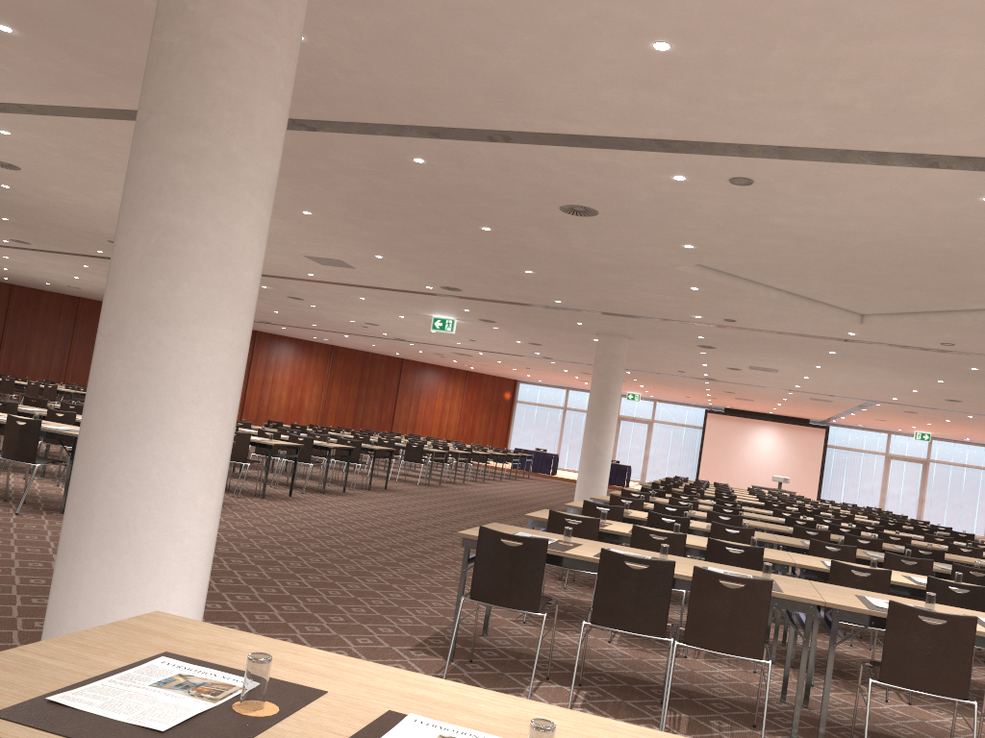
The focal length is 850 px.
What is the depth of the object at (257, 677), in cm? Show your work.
Opposite edges: (261, 652), (252, 701)
Physical span ≈ 11.2 cm
Apparent span = √((261 - 252)² + (701 - 652)²) = 50 px
Distance from the camera = focal length × physical span / apparent span = 850 × 11.2 / 50 = 190.4 cm
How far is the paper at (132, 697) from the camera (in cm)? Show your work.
Opposite edges: (46, 698), (243, 679)
Physical span ≈ 44.5 cm
Apparent span = √((243 - 46)² + (698 - 679)²) = 198 px
Distance from the camera = focal length × physical span / apparent span = 850 × 44.5 / 198 = 191.0 cm
